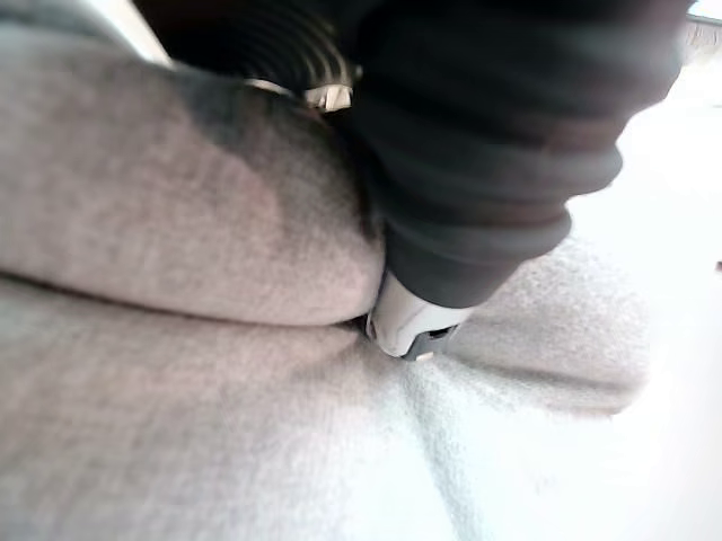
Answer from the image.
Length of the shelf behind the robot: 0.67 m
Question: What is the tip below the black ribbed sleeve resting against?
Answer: Soft grey fabric

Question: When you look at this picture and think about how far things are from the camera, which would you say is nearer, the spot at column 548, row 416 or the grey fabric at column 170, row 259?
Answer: The grey fabric at column 170, row 259.

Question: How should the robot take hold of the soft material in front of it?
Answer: Pinch a fold gently, without snagging it

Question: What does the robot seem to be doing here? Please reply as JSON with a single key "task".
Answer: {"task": "pressing or gripping soft grey fabric"}

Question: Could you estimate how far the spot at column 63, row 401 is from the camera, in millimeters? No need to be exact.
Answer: About 60mm.

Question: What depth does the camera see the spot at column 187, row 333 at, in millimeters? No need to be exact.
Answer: The spot at column 187, row 333 sits about 71mm away.

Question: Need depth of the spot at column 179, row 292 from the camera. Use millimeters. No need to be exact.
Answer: That's 68mm.

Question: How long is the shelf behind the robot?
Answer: 0.67 m

